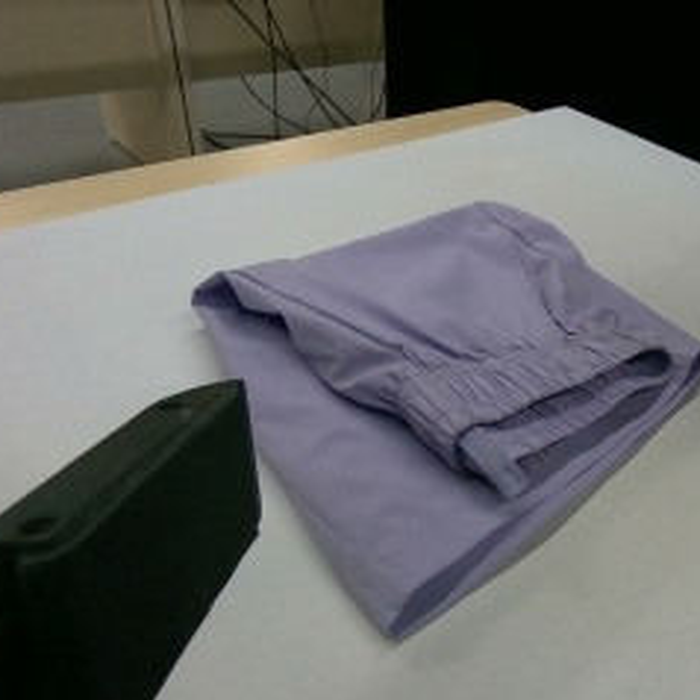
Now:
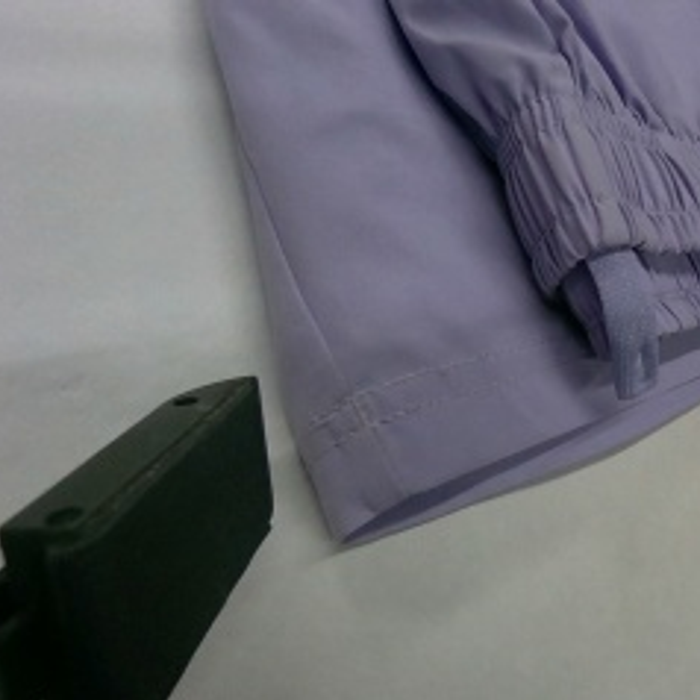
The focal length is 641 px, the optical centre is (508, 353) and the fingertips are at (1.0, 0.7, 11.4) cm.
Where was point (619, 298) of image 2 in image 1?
[479, 451]
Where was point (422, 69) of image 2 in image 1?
[352, 400]
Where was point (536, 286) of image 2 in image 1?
[452, 469]
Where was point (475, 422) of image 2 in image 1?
[435, 546]
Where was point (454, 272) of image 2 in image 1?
[401, 483]
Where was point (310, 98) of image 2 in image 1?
[302, 442]
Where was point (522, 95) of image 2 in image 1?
[395, 387]
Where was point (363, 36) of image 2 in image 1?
[316, 402]
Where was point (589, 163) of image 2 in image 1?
[436, 399]
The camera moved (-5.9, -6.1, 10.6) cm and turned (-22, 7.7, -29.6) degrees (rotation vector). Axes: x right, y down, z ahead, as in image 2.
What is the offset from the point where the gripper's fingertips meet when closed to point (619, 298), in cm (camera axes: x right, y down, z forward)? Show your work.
Same point in image 1: (479, 451)
Lens distortion: small
Without the rotation = (479, 451) rotated by (22, -7.7, 29.6) degrees = (411, 160)
Parallax in x = 411 - 619 = -208 px
Pixels from centre = 411 - 508 = -97 px
Depth = (focal length * move right - pixels from centre * move ahead) / parallax = (641 * (-5.9) - (-97) * 10.6) / (-208) = (-3781.9 - (-1028.2)) / (-208) = -2753.7 / (-208) = 13.2 cm
Right of the camera = (x - centre x) * depth / focal length = (619 - 508) * 13.2 / 641 = 2.3 cm
Down from the camera = (y - centre y) * depth / focal length = (298 - 353) * 13.2 / 641 = -1.1 cm
Offset = (right, down, depth) - fingertips = (2.3, -1.1, 13.2) - (1.0, 0.7, 11.4) = (1.3, -1.8, 1.8) cm
Between the fingers? no
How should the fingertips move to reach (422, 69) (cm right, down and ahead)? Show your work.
Same point in image 1: (352, 400)
Lens distortion: small
Without the rotation = (352, 400) rotated by (22, -7.7, 29.6) degrees = (309, 34)
Parallax in x = 309 - 422 = -113 px
Pixels from centre = 309 - 508 = -199 px
Depth = (focal length * move right - pixels from centre * move ahead) / parallax = (641 * (-5.9) - (-199) * 10.6) / (-113) = (-3781.9 - (-2109.4)) / (-113) = -1672.5 / (-113) = 14.8 cm
Right of the camera = (x - centre x) * depth / focal length = (422 - 508) * 14.8 / 641 = -2.0 cm
Down from the camera = (y - centre y) * depth / focal length = (69 - 353) * 14.8 / 641 = -6.6 cm
Offset = (right, down, depth) - fingertips = (-2.0, -6.6, 14.8) - (1.0, 0.7, 11.4) = (-3.0, -7.3, 3.4) cm
Between the fingers? no
